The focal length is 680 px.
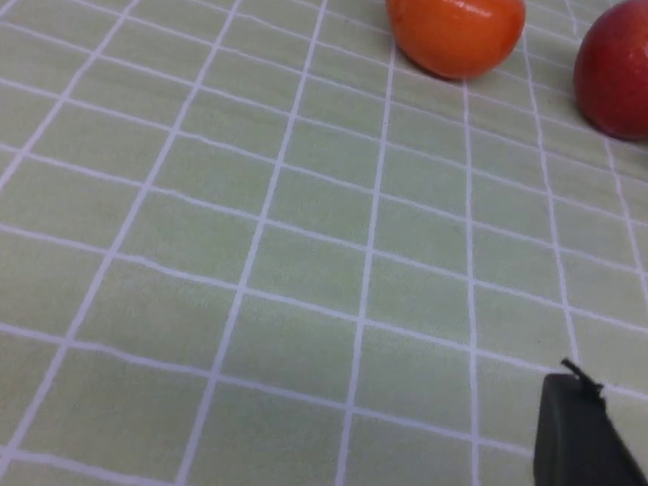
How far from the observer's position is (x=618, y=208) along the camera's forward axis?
0.362 m

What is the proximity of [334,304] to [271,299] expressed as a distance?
0.024 metres

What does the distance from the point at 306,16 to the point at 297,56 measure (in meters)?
0.047

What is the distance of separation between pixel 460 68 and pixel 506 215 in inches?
4.09

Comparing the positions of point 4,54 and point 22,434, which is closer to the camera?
point 22,434

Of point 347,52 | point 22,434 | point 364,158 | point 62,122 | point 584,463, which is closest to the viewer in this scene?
point 584,463

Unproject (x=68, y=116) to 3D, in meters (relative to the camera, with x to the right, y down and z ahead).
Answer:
(-0.103, -0.051, 0.289)

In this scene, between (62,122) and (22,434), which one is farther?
(62,122)

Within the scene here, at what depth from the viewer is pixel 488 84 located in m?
0.416

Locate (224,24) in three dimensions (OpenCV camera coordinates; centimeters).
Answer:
(-5.3, -11.8, 37.6)

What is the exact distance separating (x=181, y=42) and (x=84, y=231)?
0.460 ft

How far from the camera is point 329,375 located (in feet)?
0.771

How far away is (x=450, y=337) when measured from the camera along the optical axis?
0.264 meters

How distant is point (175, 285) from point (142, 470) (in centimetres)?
6.8

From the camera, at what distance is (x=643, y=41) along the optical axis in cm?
37.3

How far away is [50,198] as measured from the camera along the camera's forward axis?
0.256 m

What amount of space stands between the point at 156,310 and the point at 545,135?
0.260 metres

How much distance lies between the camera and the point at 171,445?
0.203 metres

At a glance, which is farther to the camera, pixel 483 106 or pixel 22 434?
pixel 483 106

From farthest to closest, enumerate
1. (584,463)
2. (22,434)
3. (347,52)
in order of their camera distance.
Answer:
1. (347,52)
2. (22,434)
3. (584,463)

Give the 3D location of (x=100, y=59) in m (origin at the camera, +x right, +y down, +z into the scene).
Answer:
(-0.101, -0.083, 0.322)

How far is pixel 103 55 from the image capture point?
1.069 ft

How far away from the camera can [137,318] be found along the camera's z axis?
0.756 feet
